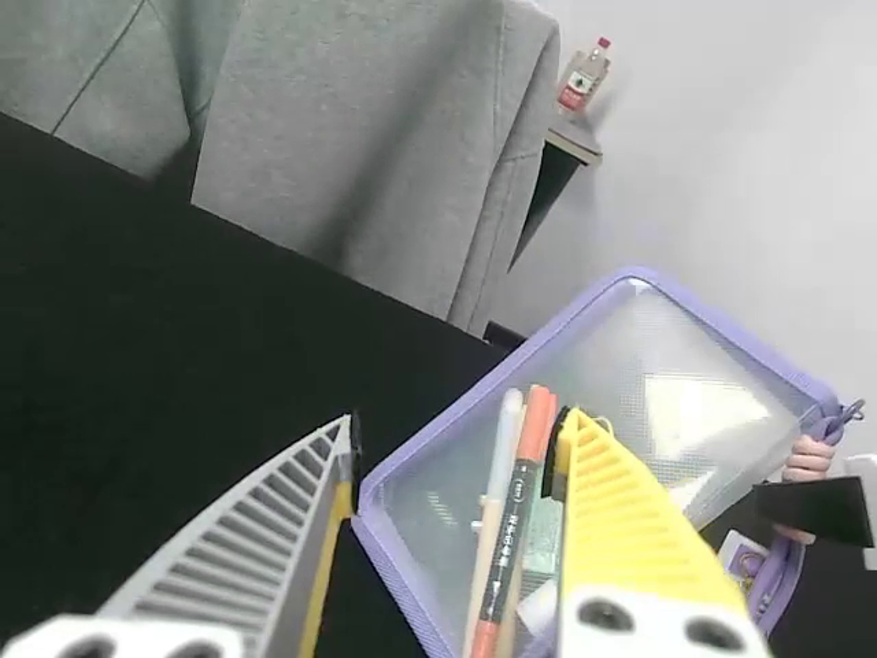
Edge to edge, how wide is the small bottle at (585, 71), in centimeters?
roughly 9.5 cm

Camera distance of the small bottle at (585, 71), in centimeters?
I'd say 164.9 cm.

